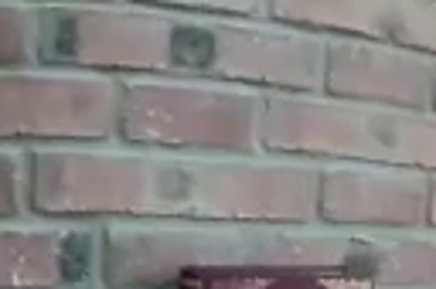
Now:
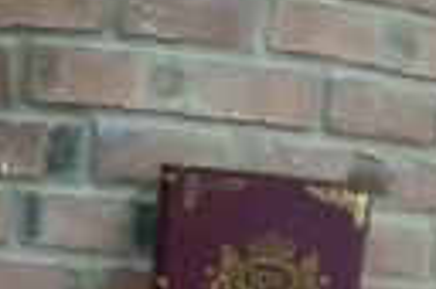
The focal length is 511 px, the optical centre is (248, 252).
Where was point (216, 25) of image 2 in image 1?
[217, 128]
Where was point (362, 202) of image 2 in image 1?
[366, 287]
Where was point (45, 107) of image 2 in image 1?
[54, 216]
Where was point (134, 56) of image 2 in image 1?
[141, 161]
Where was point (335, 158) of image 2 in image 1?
[332, 245]
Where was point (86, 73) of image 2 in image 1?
[94, 180]
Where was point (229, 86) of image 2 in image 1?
[234, 186]
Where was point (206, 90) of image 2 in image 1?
[212, 191]
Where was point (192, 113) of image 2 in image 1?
[200, 215]
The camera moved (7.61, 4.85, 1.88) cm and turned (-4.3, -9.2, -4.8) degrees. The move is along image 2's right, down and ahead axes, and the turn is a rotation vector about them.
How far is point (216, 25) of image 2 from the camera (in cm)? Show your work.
Same point in image 1: (217, 128)
Lens distortion: too large to triangulate
Depth by eye ≈ 38.8 cm
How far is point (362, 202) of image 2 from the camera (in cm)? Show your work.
Same point in image 1: (366, 287)
Lens distortion: small
With the camera's turn undone = (366, 287) rotated by (4.3, 9.2, 4.8) degrees = (454, 263)
Parallax in x = 454 - 362 = 92 px
Pixels from centre = 454 - 248 = 206 px
Depth = (focal length · move right - pixels from centre · move ahead) / parallax = (511 · 7.61 - 206 · 1.88) / 92 = (3888.71 - 387.28) / 92 = 3501.43 / 92 = 38.1 cm
